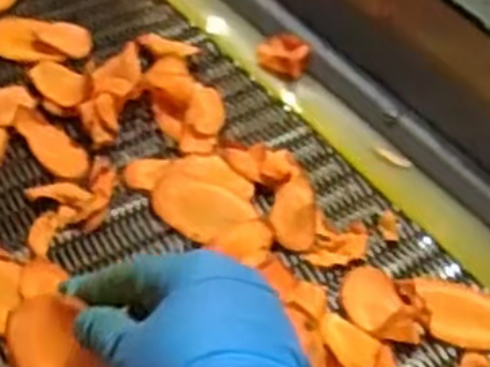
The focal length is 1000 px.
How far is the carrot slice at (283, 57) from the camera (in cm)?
66.5
